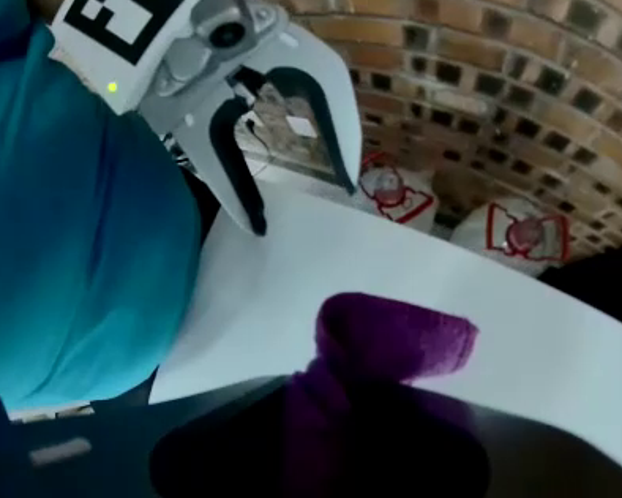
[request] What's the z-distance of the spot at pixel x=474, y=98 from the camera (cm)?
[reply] 35.1
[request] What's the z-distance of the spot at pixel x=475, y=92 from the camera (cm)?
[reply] 33.5
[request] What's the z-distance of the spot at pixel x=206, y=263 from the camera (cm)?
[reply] 31.8
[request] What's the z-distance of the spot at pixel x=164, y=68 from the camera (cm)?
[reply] 10.5
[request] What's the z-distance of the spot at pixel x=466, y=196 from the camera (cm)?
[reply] 65.2
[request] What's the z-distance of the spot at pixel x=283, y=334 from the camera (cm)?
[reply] 26.1
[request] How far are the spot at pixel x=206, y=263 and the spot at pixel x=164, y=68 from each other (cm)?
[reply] 25.3
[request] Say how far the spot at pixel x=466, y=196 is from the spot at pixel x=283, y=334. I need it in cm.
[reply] 69.5
